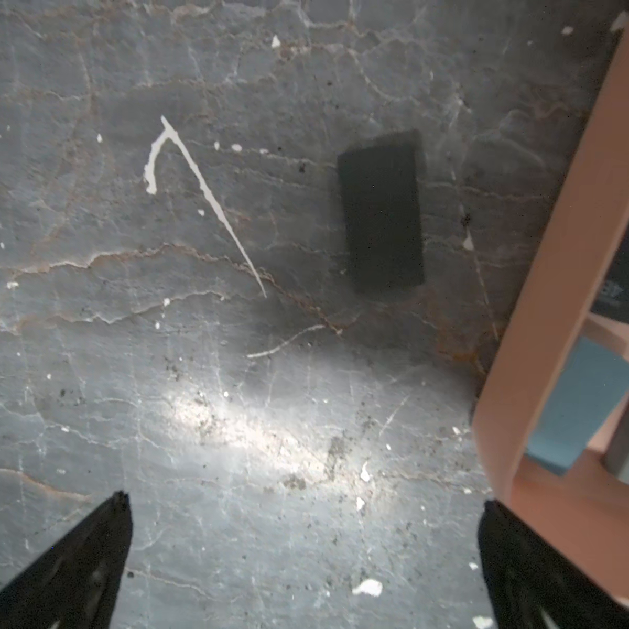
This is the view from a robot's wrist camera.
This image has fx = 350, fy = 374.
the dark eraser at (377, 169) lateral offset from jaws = 2.4 centimetres to the right
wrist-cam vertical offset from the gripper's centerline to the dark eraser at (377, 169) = 7.5 centimetres up
